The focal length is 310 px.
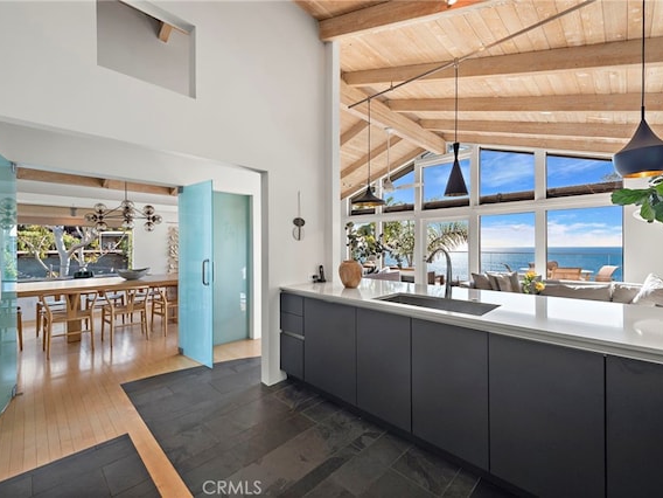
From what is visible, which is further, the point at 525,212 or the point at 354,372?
the point at 525,212

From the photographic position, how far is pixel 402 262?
30.3ft

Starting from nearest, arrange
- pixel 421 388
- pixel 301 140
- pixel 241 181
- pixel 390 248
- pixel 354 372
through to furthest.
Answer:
pixel 421 388 → pixel 354 372 → pixel 301 140 → pixel 241 181 → pixel 390 248

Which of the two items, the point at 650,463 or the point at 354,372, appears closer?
the point at 650,463

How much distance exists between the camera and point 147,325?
5031 mm

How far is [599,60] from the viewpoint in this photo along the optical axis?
9.39 ft

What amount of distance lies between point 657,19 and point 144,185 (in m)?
6.25

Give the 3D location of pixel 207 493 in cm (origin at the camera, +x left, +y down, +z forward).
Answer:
(67, 131, 166)

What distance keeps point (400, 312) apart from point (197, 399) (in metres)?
1.95

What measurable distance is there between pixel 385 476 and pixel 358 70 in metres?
4.52

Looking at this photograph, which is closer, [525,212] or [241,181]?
[241,181]

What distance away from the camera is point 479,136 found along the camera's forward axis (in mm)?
6607

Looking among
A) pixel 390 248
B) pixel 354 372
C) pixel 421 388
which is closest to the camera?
pixel 421 388

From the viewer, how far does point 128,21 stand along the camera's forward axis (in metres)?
3.62

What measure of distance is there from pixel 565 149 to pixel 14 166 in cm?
782

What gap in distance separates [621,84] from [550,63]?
1.07 m

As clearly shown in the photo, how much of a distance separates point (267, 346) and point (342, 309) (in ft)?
3.25

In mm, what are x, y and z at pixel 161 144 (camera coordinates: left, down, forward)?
(1202, -737, 2176)

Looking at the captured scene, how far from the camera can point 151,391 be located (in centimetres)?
284

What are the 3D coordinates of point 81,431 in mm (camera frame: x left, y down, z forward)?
(1809, 1317, 2208)

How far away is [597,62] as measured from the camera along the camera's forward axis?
2870 millimetres

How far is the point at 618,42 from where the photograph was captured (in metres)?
2.77

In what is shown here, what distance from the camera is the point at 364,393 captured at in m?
2.29
